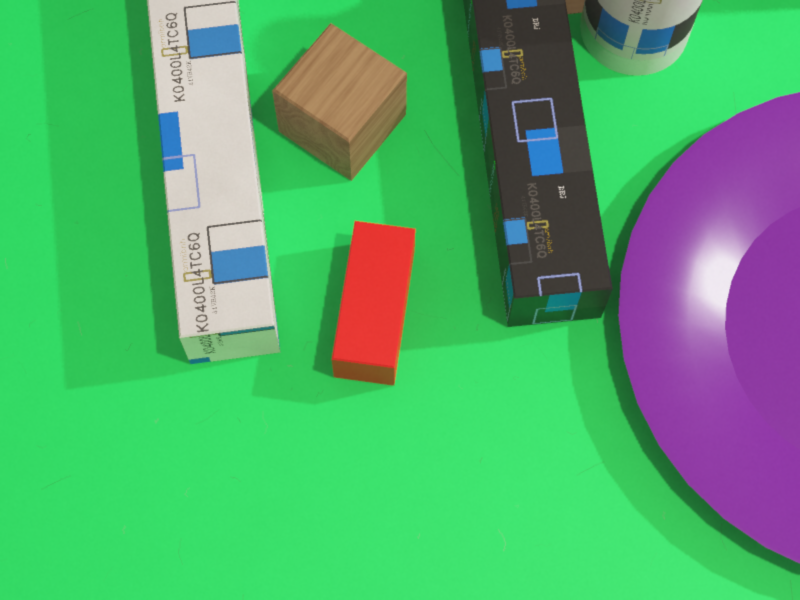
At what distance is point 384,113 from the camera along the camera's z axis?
0.682 meters

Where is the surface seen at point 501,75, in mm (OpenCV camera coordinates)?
(46, -102, 677)

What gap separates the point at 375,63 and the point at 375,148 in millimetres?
45

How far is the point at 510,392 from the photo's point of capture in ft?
2.190

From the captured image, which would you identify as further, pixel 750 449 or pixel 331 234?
pixel 331 234

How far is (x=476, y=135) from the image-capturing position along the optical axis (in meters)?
0.711

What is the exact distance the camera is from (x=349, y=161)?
68.2cm

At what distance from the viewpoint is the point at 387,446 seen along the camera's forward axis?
659 mm

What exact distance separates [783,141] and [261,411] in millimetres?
271

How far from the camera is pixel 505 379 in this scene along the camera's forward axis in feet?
2.196

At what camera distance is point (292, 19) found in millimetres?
732

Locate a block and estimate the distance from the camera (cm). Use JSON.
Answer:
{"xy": [340, 101], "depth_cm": 66.8}

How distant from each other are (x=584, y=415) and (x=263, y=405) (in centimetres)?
14.2

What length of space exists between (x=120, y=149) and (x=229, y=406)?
0.138m

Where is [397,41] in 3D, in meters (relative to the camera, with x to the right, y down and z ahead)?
(-0.001, -0.126, 0.728)

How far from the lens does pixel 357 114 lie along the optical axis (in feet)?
2.185
